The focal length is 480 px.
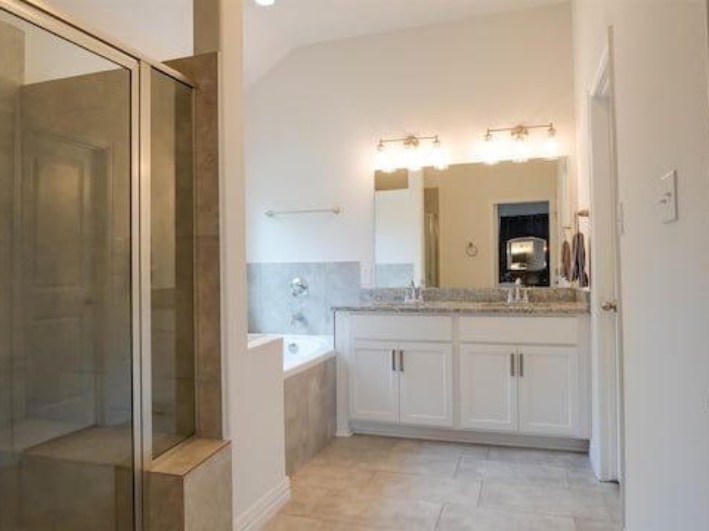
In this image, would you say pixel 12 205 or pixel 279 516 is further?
pixel 279 516

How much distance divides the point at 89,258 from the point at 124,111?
505mm

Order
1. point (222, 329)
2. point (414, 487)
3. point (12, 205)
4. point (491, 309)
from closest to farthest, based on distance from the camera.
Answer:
1. point (12, 205)
2. point (222, 329)
3. point (414, 487)
4. point (491, 309)

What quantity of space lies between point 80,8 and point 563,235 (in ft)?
10.0

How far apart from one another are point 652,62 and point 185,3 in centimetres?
258

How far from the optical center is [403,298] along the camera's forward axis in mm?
3471

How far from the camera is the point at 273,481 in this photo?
7.24 ft

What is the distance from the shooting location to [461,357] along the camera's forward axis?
2.93 metres

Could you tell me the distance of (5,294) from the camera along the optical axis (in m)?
1.36

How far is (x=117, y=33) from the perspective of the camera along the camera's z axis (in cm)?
280

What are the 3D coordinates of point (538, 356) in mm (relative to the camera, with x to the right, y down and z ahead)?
(1096, 539, 2786)

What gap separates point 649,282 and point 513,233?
6.52 feet

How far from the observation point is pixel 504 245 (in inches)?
129

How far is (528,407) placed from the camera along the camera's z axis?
9.18 feet

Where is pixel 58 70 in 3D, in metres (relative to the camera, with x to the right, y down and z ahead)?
(-0.88, -0.59, 1.48)

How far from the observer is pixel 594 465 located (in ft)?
8.16

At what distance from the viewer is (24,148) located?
4.61 ft

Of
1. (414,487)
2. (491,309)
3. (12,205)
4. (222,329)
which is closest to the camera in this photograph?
(12,205)

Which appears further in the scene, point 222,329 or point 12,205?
point 222,329

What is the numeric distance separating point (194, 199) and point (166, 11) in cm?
164

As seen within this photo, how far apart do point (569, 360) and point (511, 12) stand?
237 cm

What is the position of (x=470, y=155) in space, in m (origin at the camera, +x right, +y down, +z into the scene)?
(0.84, -0.79, 3.39)
